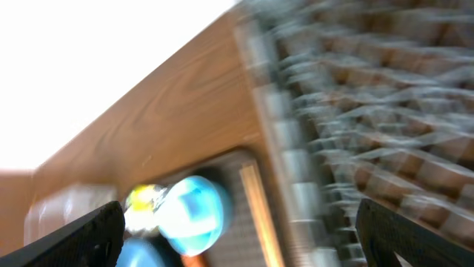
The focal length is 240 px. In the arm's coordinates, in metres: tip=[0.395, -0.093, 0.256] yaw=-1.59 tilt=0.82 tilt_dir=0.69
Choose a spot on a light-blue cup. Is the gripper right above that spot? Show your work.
Light-blue cup: pixel (195, 211)
Where the gripper would land: (350, 187)
Gap right in the image ≈ -0.216 m
Gap up in the image ≈ -0.043 m
Image right, in the arm's axes = (cos(yaw), sin(yaw)) = (cos(-1.59), sin(-1.59)) = (-0.019, -1.000)
Image up, in the arm's axes = (-sin(yaw), cos(yaw)) = (1.000, -0.019)
Move = gap right * image right + gap up * image up = -0.216 * (-0.019, -1.000) + (-0.043) * (1.000, -0.019) = (-0.039, 0.217) m
Goal = tip + move = (0.395, -0.093) + (-0.039, 0.217) = (0.356, 0.124) m
Length of the move = sqrt((-0.039)^2 + 0.217^2) = 0.220 m
Lined up (within 0.02 m)? 0.220 >= 0.02, so no
